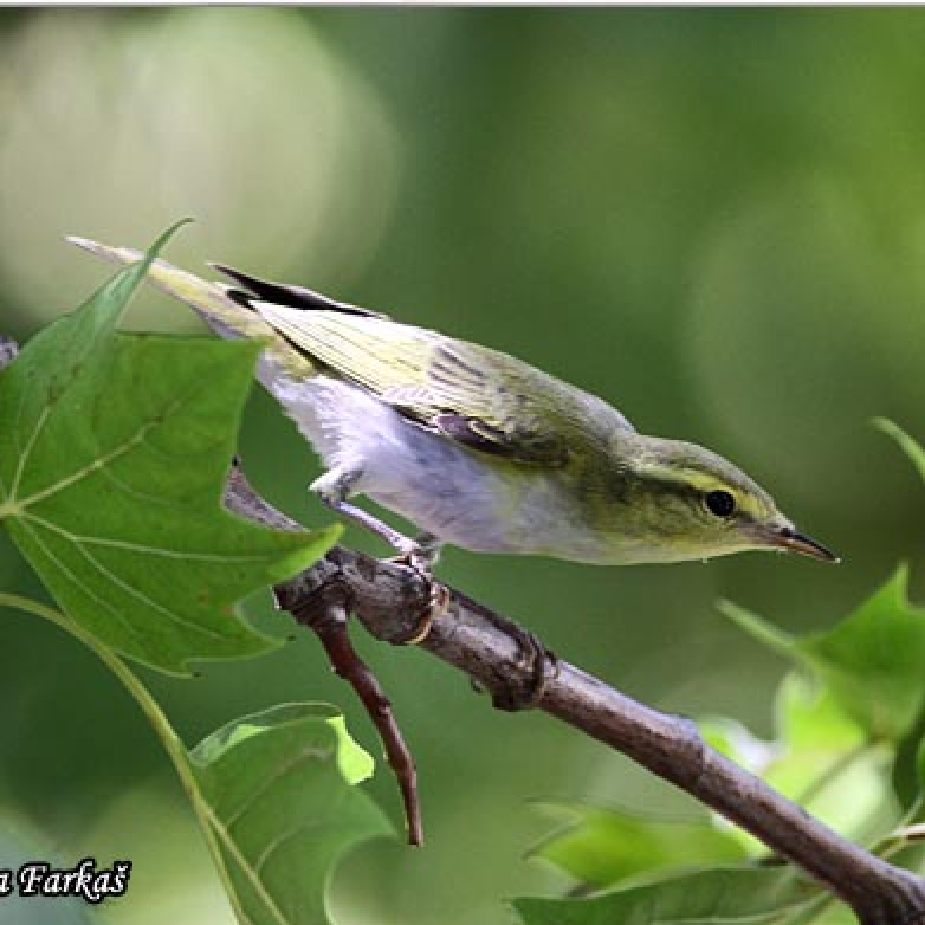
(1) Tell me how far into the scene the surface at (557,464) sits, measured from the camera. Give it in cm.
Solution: It's about 52.4 centimetres away.
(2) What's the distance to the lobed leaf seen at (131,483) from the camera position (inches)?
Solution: Estimated at 14.3 inches.
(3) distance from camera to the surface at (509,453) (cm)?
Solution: Close to 51.9 centimetres.
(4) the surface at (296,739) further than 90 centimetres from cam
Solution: no
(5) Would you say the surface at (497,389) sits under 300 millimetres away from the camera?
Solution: no
